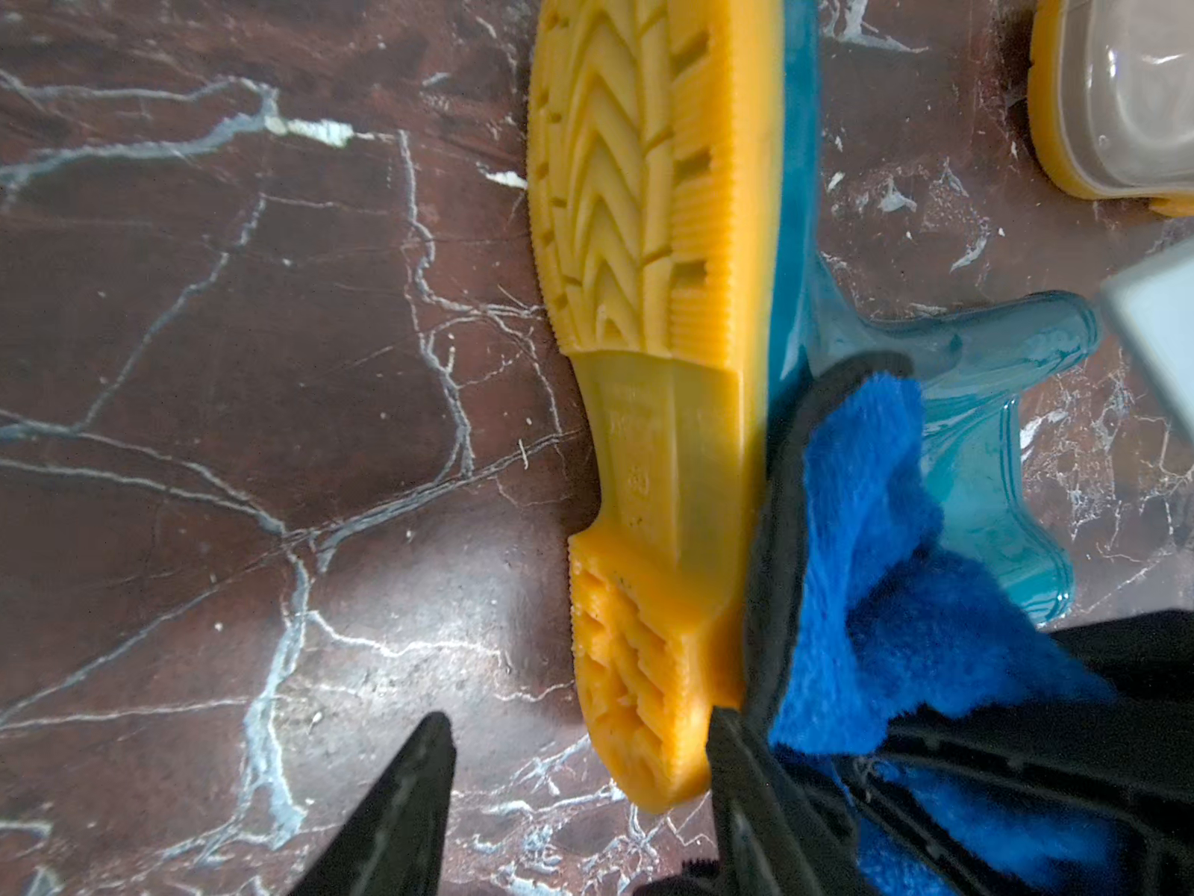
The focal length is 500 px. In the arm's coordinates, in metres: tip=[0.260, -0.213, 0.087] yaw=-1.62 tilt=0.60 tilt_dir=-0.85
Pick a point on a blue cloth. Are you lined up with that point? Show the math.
Blue cloth: pixel (864, 542)
Where the gripper would land if lowered vertically: (477, 601)
Gap right in the picture ≈ 0.064 m
Gap up in the picture ≈ 0.029 m
Picture right, in the arm's axes = (cos(yaw), sin(yaw)) = (cos(-1.62), sin(-1.62)) = (-0.049, -0.999)
Picture up, in the arm's axes = (-sin(yaw), cos(yaw)) = (0.999, -0.049)
Move = gap right · picture right + gap up · picture up = 0.064 · (-0.049, -0.999) + 0.029 · (0.999, -0.049) = (0.026, -0.065) m
Goal = tip + move = (0.260, -0.213) + (0.026, -0.065) = (0.286, -0.278) m
Length of the move = √(0.026² + (-0.065)²) = 0.070 m
Lined up (within 0.02 m)? 0.070 ≥ 0.02, so no
